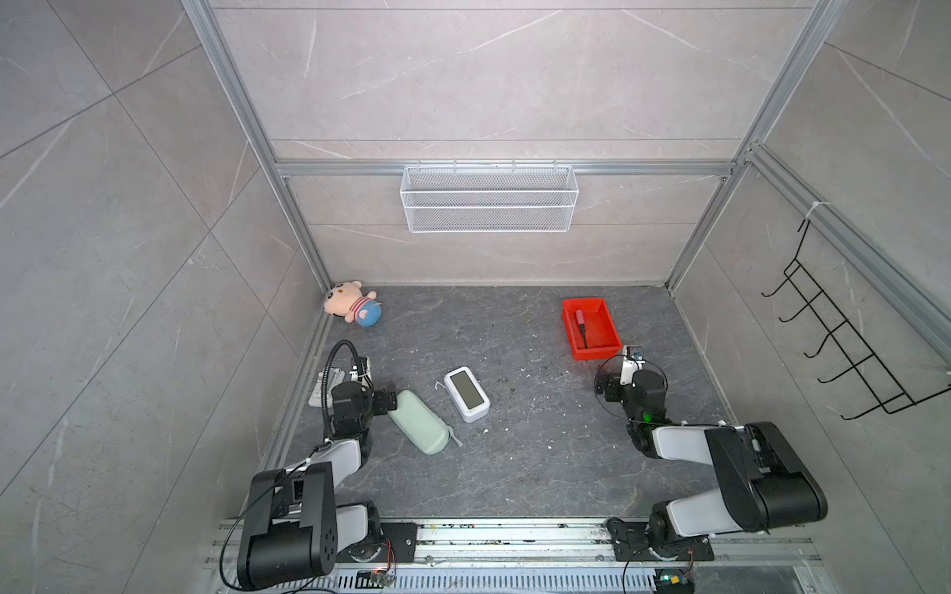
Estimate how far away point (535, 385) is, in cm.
99.1
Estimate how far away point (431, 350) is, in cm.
106.8
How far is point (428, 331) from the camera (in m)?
1.116
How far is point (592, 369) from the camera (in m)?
1.028
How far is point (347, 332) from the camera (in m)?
1.114
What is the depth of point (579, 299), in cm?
117.6
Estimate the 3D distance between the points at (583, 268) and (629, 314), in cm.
21.4
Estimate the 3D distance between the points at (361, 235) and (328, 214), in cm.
10.8
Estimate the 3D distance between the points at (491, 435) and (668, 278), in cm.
83.9
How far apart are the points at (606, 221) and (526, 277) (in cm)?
31.8
